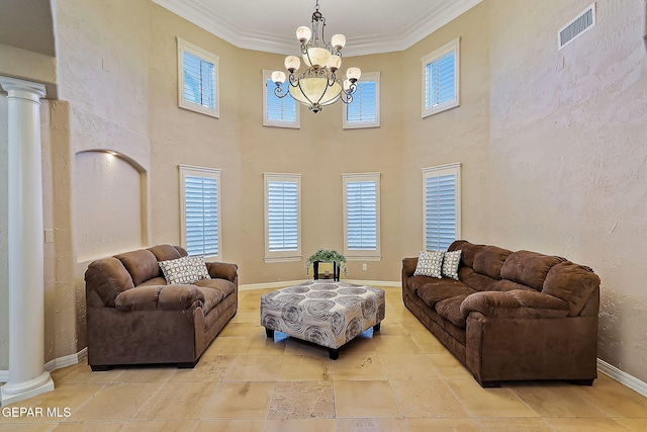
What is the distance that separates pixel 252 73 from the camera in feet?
18.8

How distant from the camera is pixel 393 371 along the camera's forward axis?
9.32ft

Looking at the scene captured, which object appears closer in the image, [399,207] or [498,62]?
[498,62]

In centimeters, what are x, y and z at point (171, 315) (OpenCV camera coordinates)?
(-147, 96, 288)

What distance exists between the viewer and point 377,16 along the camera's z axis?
5148 millimetres

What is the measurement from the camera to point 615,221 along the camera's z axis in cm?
270

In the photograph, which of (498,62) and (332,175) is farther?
(332,175)

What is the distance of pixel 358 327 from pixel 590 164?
113 inches

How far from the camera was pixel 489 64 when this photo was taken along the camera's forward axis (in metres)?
4.52

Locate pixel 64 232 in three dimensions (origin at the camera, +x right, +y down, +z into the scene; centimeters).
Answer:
(-260, 16, 299)

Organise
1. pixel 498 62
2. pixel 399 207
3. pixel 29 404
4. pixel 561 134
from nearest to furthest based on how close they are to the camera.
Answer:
pixel 29 404 → pixel 561 134 → pixel 498 62 → pixel 399 207

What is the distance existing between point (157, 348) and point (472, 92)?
549 cm

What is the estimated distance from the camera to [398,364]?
2.98 m

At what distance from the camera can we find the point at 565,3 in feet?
10.6

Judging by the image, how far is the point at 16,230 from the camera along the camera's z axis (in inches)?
98.3

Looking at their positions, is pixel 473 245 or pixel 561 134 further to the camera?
pixel 473 245

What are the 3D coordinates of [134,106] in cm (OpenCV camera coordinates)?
(-264, -153, 418)

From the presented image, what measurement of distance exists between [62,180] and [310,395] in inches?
124

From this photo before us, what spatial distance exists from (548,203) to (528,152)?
0.74 metres

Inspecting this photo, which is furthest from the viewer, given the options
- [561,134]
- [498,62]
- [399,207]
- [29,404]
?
[399,207]

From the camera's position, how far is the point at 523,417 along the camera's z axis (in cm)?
219

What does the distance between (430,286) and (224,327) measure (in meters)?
2.75

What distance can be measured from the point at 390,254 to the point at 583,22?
419cm
